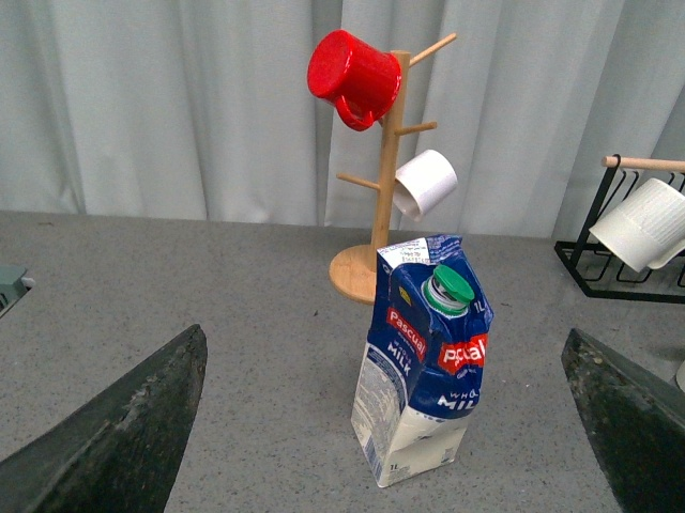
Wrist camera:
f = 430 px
* **depth reading for the point at (163,165):** 652 millimeters
* **farther item, the point at (591,436) vs the point at (359,237):** The point at (359,237)
* **distant one of the point at (655,196), the point at (28,252):** The point at (28,252)
* **sensor-to-point at (430,134) distance:** 617 millimeters
